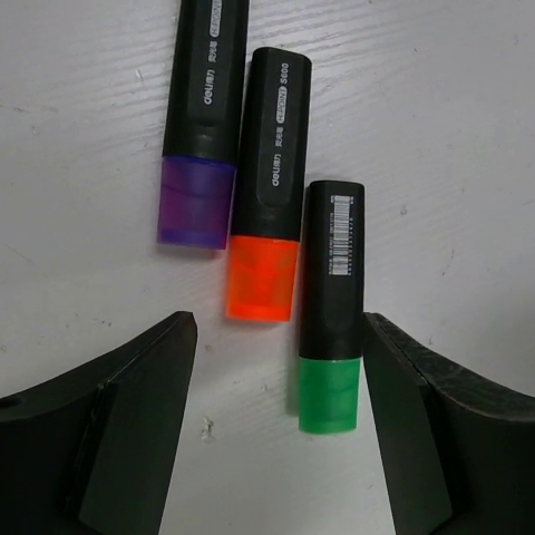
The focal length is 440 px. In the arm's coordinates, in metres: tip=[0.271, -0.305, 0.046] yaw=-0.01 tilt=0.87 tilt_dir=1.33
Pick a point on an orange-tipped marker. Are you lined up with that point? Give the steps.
Orange-tipped marker: pixel (264, 240)
Where the gripper would land if it went straight down: (264, 312)
Gap right in the picture ~ 0.000 m
Gap up in the picture ~ 0.028 m
Picture right, in the arm's axes = (cos(yaw), sin(yaw)) = (cos(-0.01), sin(-0.01)) = (1.000, -0.010)
Picture up, in the arm's axes = (-sin(yaw), cos(yaw)) = (0.010, 1.000)
Move = gap right * picture right + gap up * picture up = 0.000 * (1.000, -0.010) + 0.028 * (0.010, 1.000) = (0.000, 0.028) m
Goal = tip + move = (0.271, -0.305) + (0.000, 0.028) = (0.271, -0.277) m
Length of the move = sqrt(0.000**2 + 0.028**2) = 0.028 m
Lined up (within 0.02 m)? 0.028 >= 0.02, so no
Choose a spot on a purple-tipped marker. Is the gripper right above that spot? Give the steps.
Purple-tipped marker: pixel (200, 147)
Where the gripper would land if it went straight down: (264, 312)
Gap right in the picture ~ -0.024 m
Gap up in the picture ~ 0.061 m
Picture right, in the arm's axes = (cos(yaw), sin(yaw)) = (cos(-0.01), sin(-0.01)) = (1.000, -0.010)
Picture up, in the arm's axes = (-sin(yaw), cos(yaw)) = (0.010, 1.000)
Move = gap right * picture right + gap up * picture up = -0.024 * (1.000, -0.010) + 0.061 * (0.010, 1.000) = (-0.023, 0.061) m
Goal = tip + move = (0.271, -0.305) + (-0.023, 0.061) = (0.248, -0.244) m
Length of the move = sqrt((-0.023)**2 + 0.061**2) = 0.065 m
Lined up (within 0.02 m)? 0.065 >= 0.02, so no
